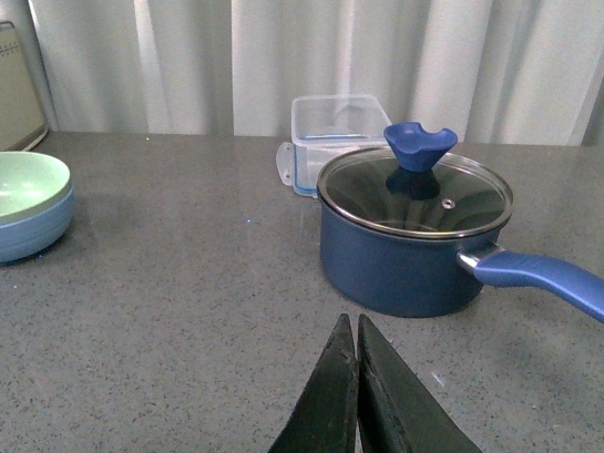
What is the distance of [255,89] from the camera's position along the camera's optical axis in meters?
0.726

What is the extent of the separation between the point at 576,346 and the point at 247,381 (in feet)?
0.866

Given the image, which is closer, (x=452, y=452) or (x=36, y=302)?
(x=452, y=452)

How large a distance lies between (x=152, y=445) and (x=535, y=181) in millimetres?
587

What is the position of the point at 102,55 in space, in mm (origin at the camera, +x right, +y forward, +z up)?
(-328, 724, 281)

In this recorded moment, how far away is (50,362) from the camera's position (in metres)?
0.335

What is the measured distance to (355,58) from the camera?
0.688 meters

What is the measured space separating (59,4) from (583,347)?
79.9 centimetres

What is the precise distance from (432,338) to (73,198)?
1.266ft

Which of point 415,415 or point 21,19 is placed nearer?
point 415,415

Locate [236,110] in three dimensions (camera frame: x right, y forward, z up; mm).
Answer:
(-111, 749, 198)

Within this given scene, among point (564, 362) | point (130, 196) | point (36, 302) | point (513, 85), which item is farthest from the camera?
point (513, 85)

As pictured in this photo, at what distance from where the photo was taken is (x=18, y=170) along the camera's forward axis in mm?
487

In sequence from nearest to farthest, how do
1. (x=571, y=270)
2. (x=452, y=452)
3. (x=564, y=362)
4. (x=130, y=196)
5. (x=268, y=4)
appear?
(x=452, y=452) → (x=571, y=270) → (x=564, y=362) → (x=130, y=196) → (x=268, y=4)

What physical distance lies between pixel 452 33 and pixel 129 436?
0.660 metres

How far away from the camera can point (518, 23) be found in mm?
665

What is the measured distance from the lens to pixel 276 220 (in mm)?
519

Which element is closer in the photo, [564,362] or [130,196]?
[564,362]

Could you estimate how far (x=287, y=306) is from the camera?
392mm

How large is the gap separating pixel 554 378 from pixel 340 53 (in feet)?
1.815

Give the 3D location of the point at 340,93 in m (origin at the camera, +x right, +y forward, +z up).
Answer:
(0.064, 0.731, 0.221)

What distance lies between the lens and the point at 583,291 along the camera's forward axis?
0.854 feet

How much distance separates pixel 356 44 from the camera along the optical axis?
0.677 meters
